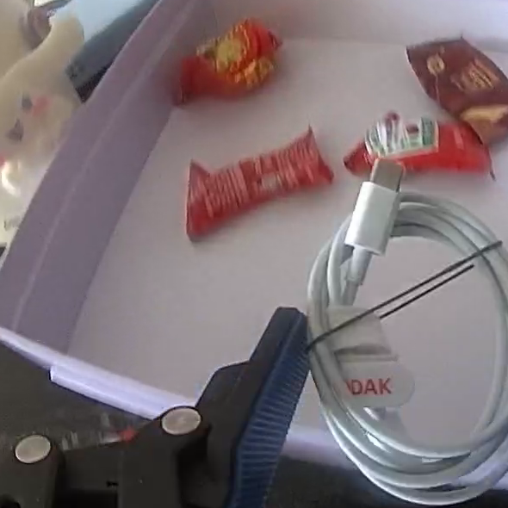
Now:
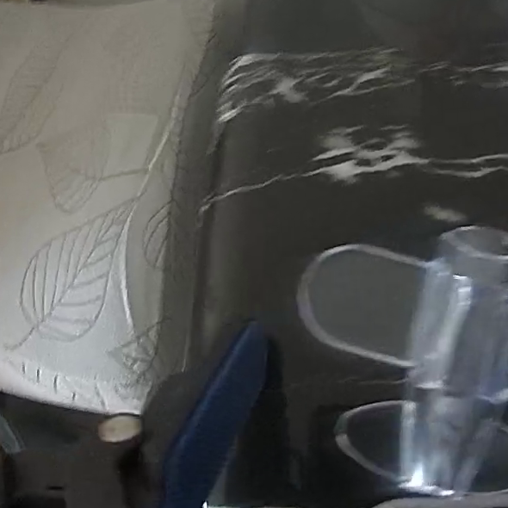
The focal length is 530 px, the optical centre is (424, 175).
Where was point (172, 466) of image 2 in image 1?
on the gripper
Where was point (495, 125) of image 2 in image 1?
hidden
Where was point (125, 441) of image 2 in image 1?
on the gripper
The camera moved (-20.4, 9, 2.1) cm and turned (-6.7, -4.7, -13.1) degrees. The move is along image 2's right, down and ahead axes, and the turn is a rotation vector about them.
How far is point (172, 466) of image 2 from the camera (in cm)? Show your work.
Same point in image 1: it moves with the camera, so can't triangulate
Estimated depth ≈ 6.5 cm
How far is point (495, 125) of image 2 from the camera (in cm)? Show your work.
Same point in image 1: hidden, so can't triangulate
Estimated depth ≈ 15.7 cm
